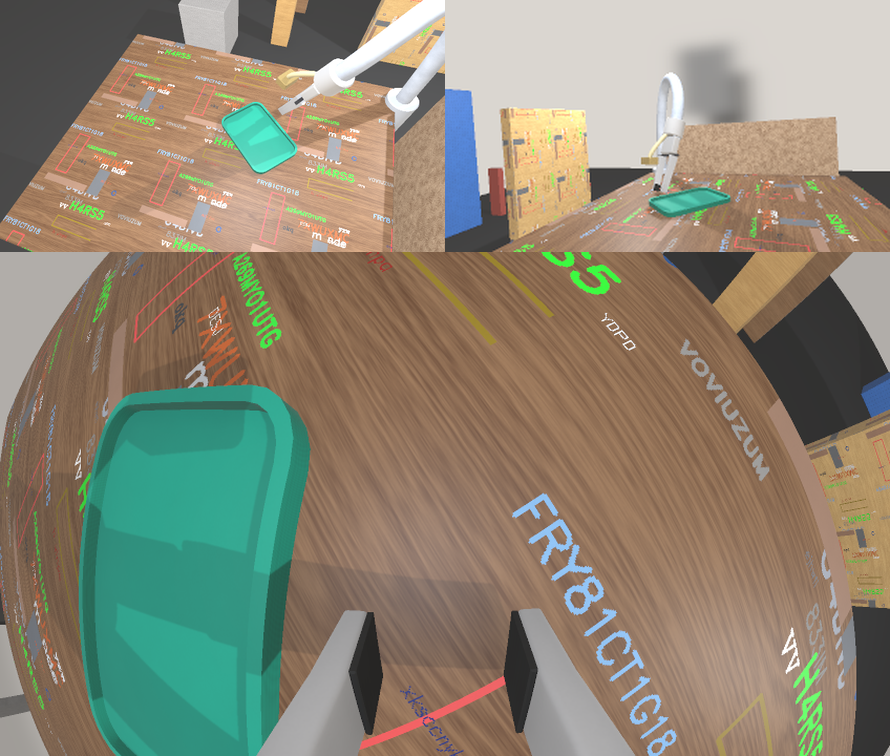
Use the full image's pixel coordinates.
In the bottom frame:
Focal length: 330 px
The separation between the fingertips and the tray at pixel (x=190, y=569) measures 10.0 cm.
